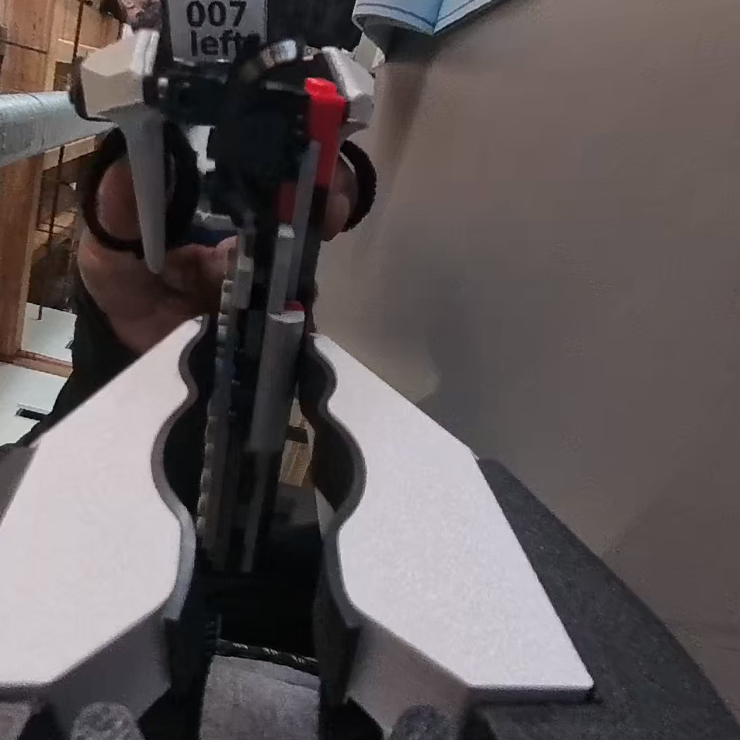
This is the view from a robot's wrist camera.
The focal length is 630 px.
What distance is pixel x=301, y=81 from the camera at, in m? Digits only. 0.119
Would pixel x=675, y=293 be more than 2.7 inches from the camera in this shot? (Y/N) Y
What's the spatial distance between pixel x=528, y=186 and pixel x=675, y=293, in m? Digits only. 0.075
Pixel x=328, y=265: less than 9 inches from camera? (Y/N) N
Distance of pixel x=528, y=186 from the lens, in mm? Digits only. 188
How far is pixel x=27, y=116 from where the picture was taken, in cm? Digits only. 430.0
